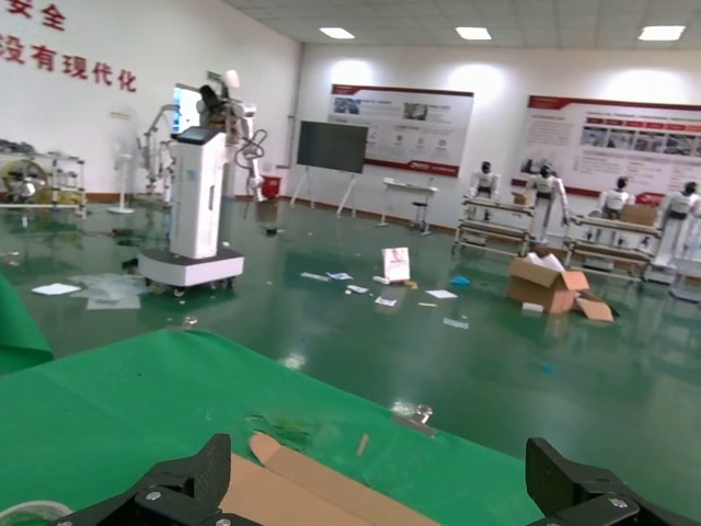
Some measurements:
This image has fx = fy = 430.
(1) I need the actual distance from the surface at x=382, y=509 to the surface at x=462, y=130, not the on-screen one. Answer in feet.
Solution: Approx. 24.5 feet.
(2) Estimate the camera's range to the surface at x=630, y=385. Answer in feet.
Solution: Approx. 9.2 feet.
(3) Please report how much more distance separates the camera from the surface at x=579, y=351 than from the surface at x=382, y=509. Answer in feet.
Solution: Approx. 9.1 feet.
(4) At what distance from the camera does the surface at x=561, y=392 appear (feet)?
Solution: Approx. 8.4 feet.
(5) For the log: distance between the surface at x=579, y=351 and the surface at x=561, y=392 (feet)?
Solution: Approx. 2.9 feet.
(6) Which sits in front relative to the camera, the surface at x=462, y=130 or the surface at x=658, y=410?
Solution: The surface at x=658, y=410.
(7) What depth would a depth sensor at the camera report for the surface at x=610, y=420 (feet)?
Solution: Approx. 7.7 feet.
